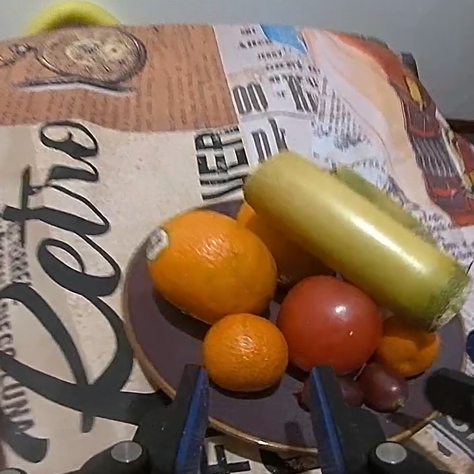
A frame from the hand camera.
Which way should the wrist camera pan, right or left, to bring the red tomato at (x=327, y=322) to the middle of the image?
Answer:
right
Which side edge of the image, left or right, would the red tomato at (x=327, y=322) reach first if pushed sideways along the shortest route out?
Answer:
right
